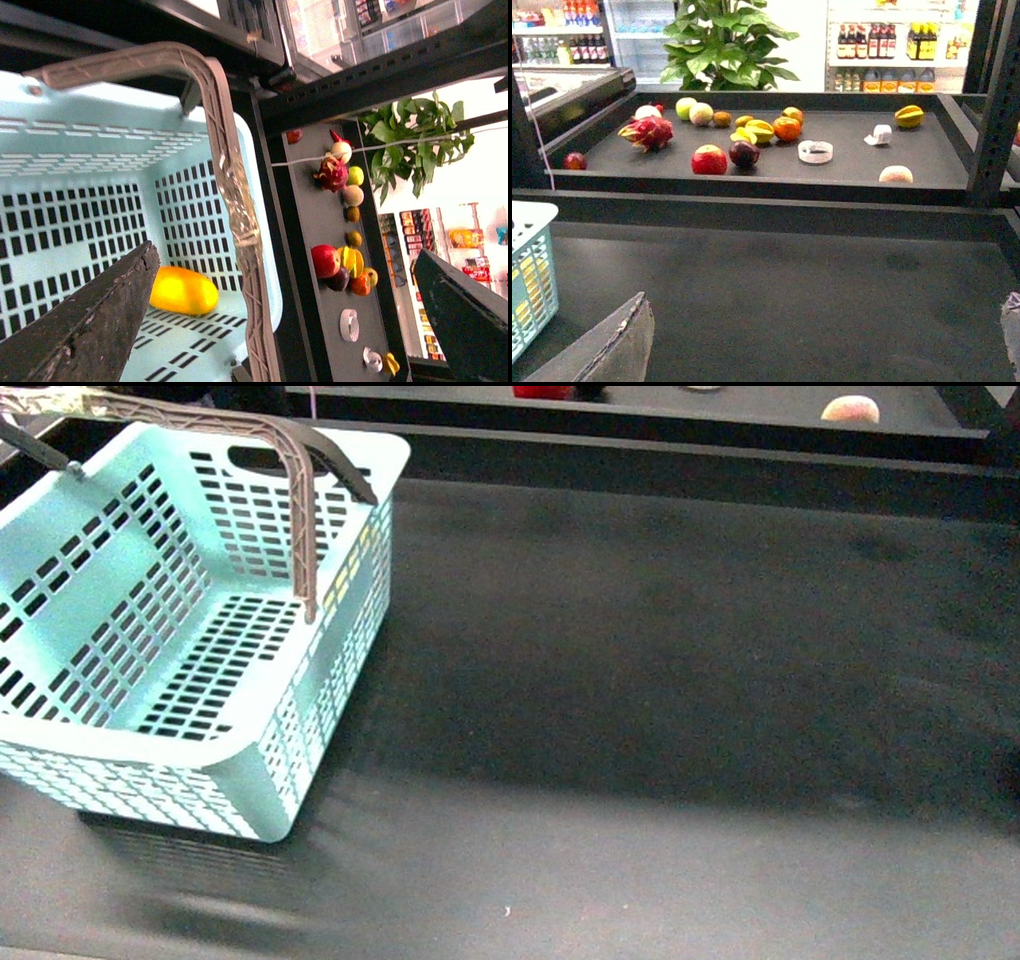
Prompt: As seen in the photo, which lies farther from the camera: the spot at pixel [675, 121] or the spot at pixel [626, 169]?
Response: The spot at pixel [675, 121] lies farther out.

Prompt: Is the camera closer to the spot at pixel [636, 371] than to the spot at pixel [750, 340]? (Y/N)
Response: Y

Prompt: How much is the distance from the spot at pixel [636, 371] to the spot at pixel [626, 169]? (Unit: meters)
Response: I get 1.171 m.

Prompt: Estimate the true distance between the spot at pixel [809, 170] and the spot at pixel [521, 312]. (Unit: meters)
Response: Estimated: 0.755 m.

